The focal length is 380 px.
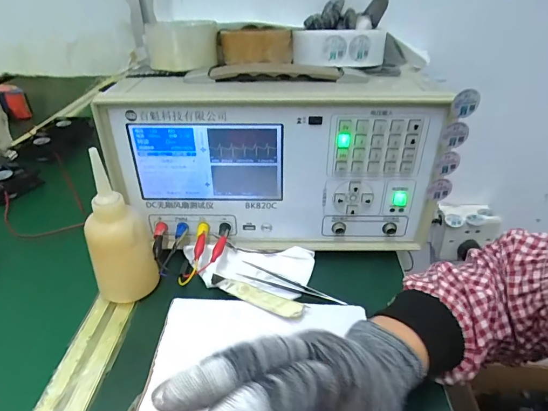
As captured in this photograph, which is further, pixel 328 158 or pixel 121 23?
pixel 121 23

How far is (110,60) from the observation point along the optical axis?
0.536 m

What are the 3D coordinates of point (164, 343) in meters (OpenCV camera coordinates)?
(-0.099, 0.126, 0.342)

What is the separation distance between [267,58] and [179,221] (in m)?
0.211

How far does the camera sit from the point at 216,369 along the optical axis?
171mm

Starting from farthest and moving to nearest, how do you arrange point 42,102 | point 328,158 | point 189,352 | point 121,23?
point 42,102 → point 121,23 → point 328,158 → point 189,352

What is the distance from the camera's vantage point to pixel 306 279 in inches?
16.79

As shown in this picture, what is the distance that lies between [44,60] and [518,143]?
689mm

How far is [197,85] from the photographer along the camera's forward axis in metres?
0.390

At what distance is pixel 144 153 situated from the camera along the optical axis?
39.6cm

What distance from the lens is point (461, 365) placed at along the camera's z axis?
30.1cm

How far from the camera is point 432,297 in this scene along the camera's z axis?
0.318m

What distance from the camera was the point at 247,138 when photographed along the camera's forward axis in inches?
15.14

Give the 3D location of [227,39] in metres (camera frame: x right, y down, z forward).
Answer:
(-0.053, -0.189, 0.426)

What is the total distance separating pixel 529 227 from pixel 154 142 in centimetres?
63.6

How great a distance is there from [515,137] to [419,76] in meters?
0.215

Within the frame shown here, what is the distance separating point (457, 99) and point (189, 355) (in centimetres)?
33.5

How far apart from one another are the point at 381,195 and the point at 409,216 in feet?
0.149

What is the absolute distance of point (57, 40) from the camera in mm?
518

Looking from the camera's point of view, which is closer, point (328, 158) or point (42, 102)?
point (328, 158)

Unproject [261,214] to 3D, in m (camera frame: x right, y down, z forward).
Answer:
(-0.015, 0.010, 0.434)

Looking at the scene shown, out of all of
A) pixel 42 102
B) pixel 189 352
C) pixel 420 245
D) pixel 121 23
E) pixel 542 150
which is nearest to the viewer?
pixel 189 352

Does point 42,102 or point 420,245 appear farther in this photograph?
point 42,102
